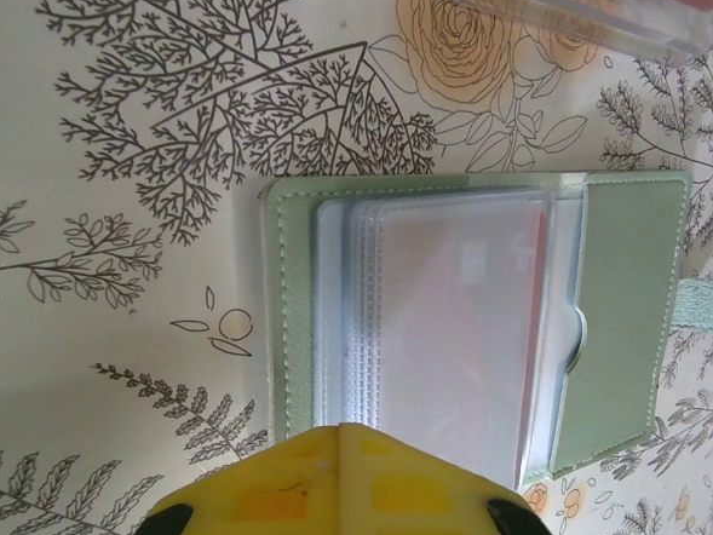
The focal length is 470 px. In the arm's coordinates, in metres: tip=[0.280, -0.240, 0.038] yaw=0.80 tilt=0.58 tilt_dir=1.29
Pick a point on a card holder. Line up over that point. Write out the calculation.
Card holder: at (346, 360)
Going straight down, the gripper lands at: (308, 420)
Offset right in the image ≈ 0.009 m
Offset up in the image ≈ 0.014 m
Image right, in the arm's axes = (cos(yaw), sin(yaw)) = (cos(0.80), sin(0.80)) = (0.697, 0.717)
Image up, in the arm's axes = (-sin(yaw), cos(yaw)) = (-0.717, 0.697)
Move = offset right × image right + offset up × image up = 0.009 × (0.697, 0.717) + 0.014 × (-0.717, 0.697) = (-0.004, 0.016) m
Goal = tip + move = (0.280, -0.240) + (-0.004, 0.016) = (0.276, -0.224) m
Distance to move = √((-0.004)² + 0.016²) = 0.016 m
Lined up to begin with (within 0.02 m)? 0.016 < 0.02, so yes
